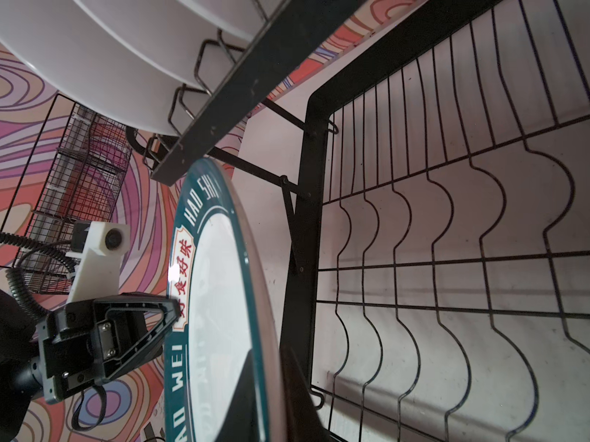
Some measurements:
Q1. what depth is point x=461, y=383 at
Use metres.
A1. 0.204 metres.

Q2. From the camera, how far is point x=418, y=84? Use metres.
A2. 0.304 metres.

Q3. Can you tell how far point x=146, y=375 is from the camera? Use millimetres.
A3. 612 millimetres.

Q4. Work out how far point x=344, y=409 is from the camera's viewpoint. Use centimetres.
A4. 26.1 centimetres.

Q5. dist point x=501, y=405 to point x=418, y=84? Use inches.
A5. 11.4 inches.

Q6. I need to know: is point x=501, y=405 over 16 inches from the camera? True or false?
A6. False.

